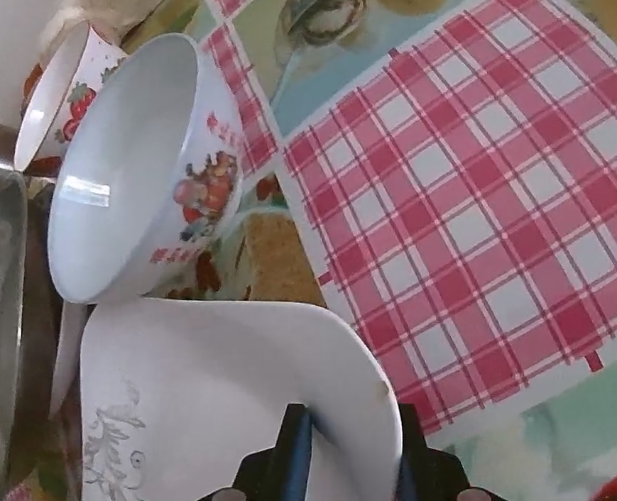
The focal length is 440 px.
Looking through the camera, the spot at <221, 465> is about 15.1cm away.
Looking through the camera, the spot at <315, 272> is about 15.4cm away.
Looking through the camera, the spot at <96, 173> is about 20.1cm away.
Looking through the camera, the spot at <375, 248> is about 14.2cm away.
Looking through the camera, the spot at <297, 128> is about 17.8cm away.
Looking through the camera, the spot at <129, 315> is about 17.7cm away.
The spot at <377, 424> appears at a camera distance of 10.0cm.
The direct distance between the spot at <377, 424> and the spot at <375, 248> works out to 6.0cm.
